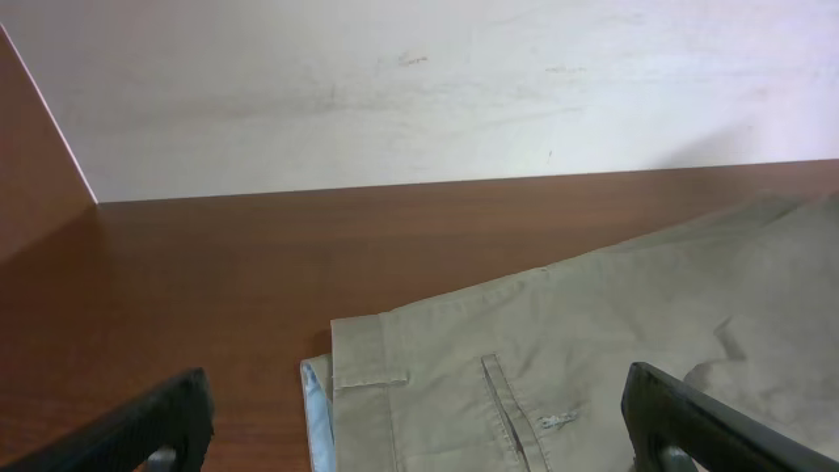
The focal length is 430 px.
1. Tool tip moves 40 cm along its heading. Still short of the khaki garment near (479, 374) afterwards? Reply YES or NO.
NO.
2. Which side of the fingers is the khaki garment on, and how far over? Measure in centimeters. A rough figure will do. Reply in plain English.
Measured sideways from the fingers, the position of the khaki garment is 4 cm to the right.
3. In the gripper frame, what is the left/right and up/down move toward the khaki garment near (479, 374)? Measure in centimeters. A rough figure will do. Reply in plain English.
The sideways and vertical offset from the gripper's axis to the khaki garment near (479, 374) is 4 cm to the right and 16 cm down.
